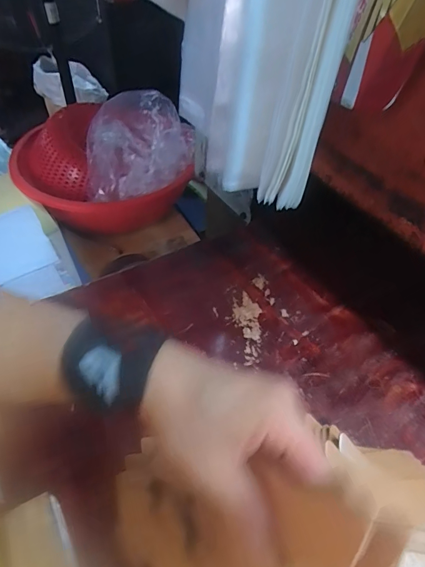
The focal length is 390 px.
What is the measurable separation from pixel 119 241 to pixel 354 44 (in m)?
0.671

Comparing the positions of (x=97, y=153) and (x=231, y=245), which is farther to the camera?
(x=97, y=153)

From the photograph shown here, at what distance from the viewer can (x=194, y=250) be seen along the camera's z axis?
21.10 inches

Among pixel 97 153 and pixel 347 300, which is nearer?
pixel 347 300

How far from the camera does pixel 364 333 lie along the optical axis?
0.449 metres

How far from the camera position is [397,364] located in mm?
420

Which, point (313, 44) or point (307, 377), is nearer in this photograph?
point (313, 44)

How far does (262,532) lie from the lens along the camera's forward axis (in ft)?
0.614

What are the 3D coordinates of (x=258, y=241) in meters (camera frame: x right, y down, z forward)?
(0.064, -0.058, 0.539)

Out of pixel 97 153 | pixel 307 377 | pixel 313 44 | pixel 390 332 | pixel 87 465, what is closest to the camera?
pixel 313 44

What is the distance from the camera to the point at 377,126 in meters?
0.399

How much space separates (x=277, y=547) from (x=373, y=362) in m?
0.280

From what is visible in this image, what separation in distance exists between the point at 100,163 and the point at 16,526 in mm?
639

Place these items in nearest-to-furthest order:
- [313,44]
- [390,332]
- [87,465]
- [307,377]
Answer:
1. [313,44]
2. [87,465]
3. [307,377]
4. [390,332]

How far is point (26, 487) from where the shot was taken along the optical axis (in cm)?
33.0

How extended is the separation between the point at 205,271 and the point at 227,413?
319 millimetres

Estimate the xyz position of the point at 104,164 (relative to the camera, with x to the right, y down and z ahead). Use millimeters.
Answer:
(-215, -237, 775)

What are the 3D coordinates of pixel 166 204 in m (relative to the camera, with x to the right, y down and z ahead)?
(-0.100, -0.171, 0.848)

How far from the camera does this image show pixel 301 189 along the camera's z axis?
1.290 feet

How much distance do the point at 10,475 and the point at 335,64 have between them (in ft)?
1.428

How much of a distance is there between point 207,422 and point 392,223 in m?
0.323

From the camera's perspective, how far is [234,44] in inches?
13.77

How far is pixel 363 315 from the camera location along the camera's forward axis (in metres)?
0.472
